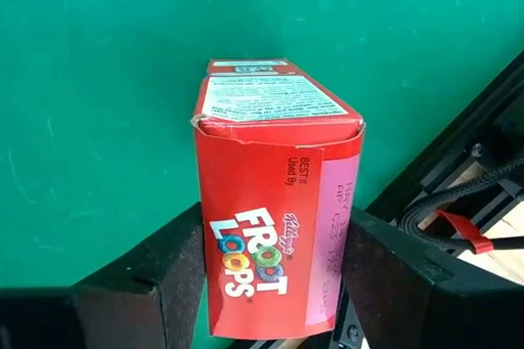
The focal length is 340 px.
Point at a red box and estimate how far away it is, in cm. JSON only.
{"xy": [280, 130], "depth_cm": 7.7}
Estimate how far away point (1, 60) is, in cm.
18.1
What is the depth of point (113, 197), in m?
0.213
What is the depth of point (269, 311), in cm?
9.6
